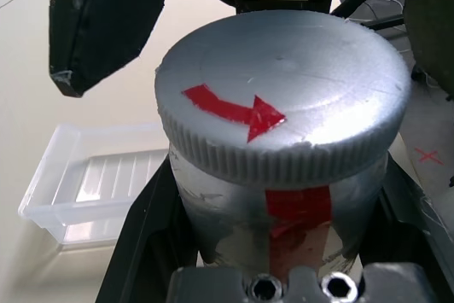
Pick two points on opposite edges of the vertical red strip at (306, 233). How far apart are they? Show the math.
Physical span ≈ 1.5 cm
Endpoints: (269, 235), (328, 232)
Span in pixels = √((328 − 269)² + (235 − 232)²) = 59 px
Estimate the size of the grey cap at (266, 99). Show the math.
Physical span ≈ 5.7 cm
Endpoints: (157, 99), (407, 99)
Span in pixels = 407 − 157 = 250 px
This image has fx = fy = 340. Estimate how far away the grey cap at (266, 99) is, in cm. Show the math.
Distance from the camera = focal length × physical span ÷ span in pixels = 340 × 5.7 ÷ 250 = 7.8 cm
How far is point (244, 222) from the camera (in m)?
0.08
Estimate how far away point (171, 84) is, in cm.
8.1
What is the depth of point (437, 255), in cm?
7.6
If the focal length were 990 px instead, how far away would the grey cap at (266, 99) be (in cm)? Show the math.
Distance from the camera = focal length × physical span ÷ span in pixels = 990 × 5.7 ÷ 250 = 22.6 cm
